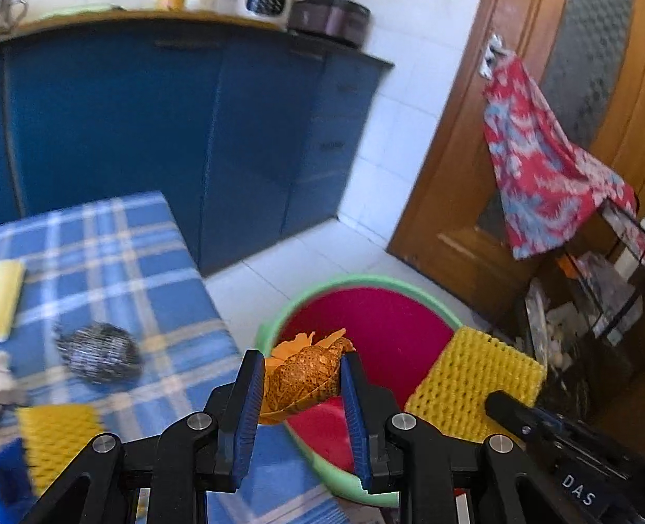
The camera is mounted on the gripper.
Operator: Quick one: depth of pixel [370, 242]?
Robot: 58 in
Operator: Given pixel [435, 448] and pixel [502, 222], return the one farther from the camera.
Robot: pixel [502, 222]
Operator: Tell me how far into the scene pixel [136, 79] sits, measured from the camera.
Robot: 18 in
Operator: does the camera sit more than 10 in from pixel [562, 144]
Answer yes or no.
Robot: yes
Operator: Need depth of pixel [508, 253] from the camera.
Robot: 43 in
